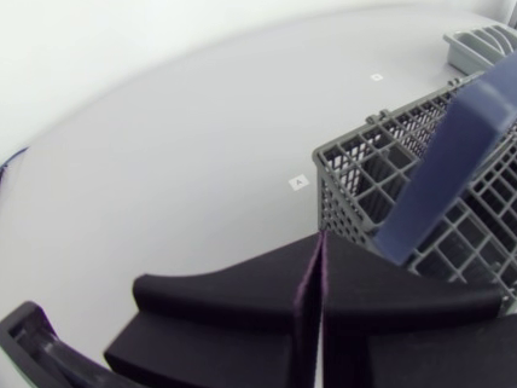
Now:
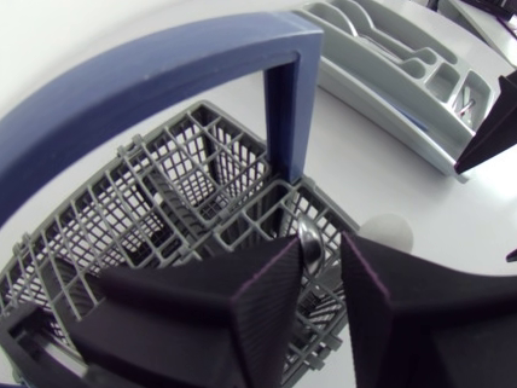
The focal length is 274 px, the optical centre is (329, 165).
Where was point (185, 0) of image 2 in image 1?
[357, 9]
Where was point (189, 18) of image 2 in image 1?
[370, 24]
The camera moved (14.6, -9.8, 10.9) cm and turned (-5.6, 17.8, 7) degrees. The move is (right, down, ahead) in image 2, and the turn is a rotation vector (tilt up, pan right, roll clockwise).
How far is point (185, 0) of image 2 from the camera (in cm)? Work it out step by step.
In image 1: (357, 9)
Lens distortion: too large to triangulate
Estimated depth: about 45.3 cm
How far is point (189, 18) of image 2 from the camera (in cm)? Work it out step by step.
In image 1: (370, 24)
Lens distortion: too large to triangulate
Estimated depth: about 41.3 cm
